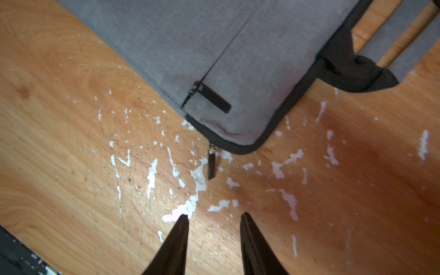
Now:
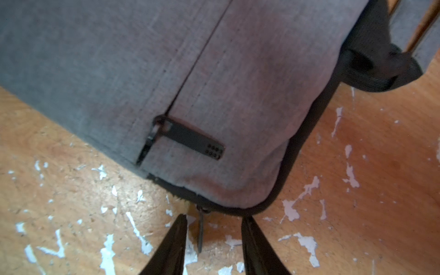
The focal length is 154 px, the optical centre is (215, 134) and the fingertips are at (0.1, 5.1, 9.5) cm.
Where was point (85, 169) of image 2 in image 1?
[149, 117]
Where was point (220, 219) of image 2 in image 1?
[224, 165]
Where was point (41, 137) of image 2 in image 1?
[131, 95]
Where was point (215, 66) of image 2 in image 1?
[230, 59]
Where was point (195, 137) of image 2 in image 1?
[215, 96]
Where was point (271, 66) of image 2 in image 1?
[263, 61]
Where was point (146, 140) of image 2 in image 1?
[189, 93]
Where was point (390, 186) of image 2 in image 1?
[368, 170]
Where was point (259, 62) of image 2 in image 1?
[256, 58]
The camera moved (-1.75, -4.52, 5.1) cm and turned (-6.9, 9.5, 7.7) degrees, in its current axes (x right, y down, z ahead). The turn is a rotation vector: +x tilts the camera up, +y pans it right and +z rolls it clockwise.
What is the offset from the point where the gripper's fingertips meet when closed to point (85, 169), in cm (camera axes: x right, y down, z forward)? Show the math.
In image 1: (149, 117)
Lens distortion: small
Without the rotation = (149, 117) rotated by (6.9, -9.5, -7.7) degrees = (111, 107)
Disparity in y = 107 − 169 = -62 px
Pixels from centre = 107 − 134 = -27 px
Depth = (focal length × move down − pixels from centre × move ahead) / disparity = (154 × (-4.52) − (-27) × 5.1) / (-62) = (-696.08 − (-137.7)) / (-62) = -558.38 / (-62) = 9.0 cm
Right of the camera = (x − centre x) × depth / focal length = (85 − 215) × 9.0 / 154 = -7.6 cm
Down from the camera = (y − centre y) × depth / focal length = (169 − 134) × 9.0 / 154 = 2.0 cm
From the fingertips = (right, down, depth) − fingertips = (-7.6, 2.0, 9.0) − (0.1, 5.1, 9.5) = (-7.7, -3.1, -0.5) cm
Between the fingers? no
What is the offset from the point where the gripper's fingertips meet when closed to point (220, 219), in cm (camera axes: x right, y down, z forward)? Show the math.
In image 1: (224, 165)
Lens distortion: small
Without the rotation = (224, 165) rotated by (6.9, -9.5, -7.7) degrees = (201, 146)
Disparity in y = 146 − 219 = -73 px
Pixels from centre = 146 − 134 = 12 px
Depth = (focal length × move down − pixels from centre × move ahead) / disparity = (154 × (-4.52) − 12 × 5.1) / (-73) = (-696.08 − 61.2) / (-73) = -757.28 / (-73) = 10.4 cm
Right of the camera ≈ 0.3 cm
Down from the camera ≈ 5.3 cm
From the fingertips = (right, down, depth) − fingertips = (0.3, 5.3, 10.4) − (0.1, 5.1, 9.5) = (0.2, 0.2, 0.9) cm
Between the fingers? maybe
